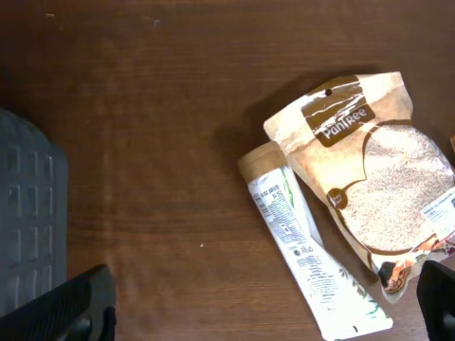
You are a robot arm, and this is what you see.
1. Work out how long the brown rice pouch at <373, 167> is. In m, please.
That's around 0.223 meters.
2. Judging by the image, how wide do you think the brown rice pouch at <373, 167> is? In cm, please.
Something like 13.0 centimeters.
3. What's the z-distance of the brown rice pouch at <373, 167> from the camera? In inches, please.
Approximately 13.0 inches.
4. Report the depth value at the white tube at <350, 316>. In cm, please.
About 30.1 centimeters.
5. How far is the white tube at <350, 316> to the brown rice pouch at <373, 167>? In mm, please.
I get 154 millimeters.
